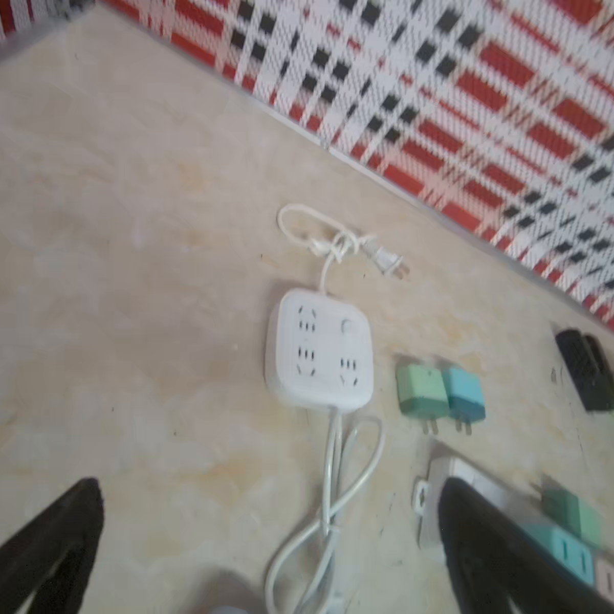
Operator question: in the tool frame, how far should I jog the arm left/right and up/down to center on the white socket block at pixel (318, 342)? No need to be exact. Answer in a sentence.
Go 5 cm right and 8 cm down.

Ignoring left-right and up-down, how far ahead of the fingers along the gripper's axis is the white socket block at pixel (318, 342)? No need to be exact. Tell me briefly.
Still 20 cm.

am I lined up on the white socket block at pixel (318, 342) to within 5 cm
No.

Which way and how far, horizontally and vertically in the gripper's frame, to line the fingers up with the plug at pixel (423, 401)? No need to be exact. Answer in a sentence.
The gripper should go 15 cm right and 14 cm down.

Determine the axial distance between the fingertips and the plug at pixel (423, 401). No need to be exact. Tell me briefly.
19 cm along the approach axis.

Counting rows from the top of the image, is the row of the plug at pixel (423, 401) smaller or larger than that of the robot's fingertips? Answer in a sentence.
The row number is smaller for the plug at pixel (423, 401).

